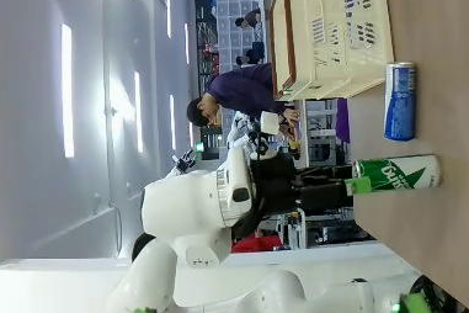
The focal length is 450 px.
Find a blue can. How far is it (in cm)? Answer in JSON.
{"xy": [401, 101], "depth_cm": 71.4}
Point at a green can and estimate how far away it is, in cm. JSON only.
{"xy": [395, 175], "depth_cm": 64.1}
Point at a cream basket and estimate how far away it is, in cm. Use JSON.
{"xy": [331, 30], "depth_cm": 80.5}
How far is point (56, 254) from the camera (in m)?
2.811
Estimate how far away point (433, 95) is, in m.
0.655
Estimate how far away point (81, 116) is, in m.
3.505
